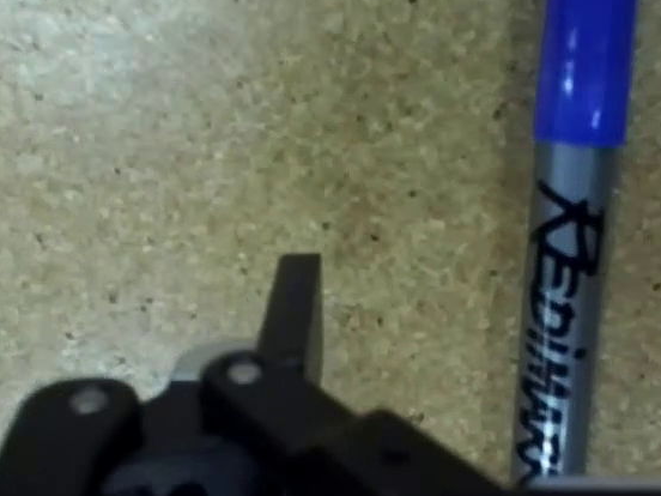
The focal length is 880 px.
the depth at the blue cap located at x=589, y=23? -> 0.137 m.
Need depth of point x=570, y=448 from the camera. -> 0.159 m.
Quick one: depth of point x=179, y=188? -> 0.171 m.
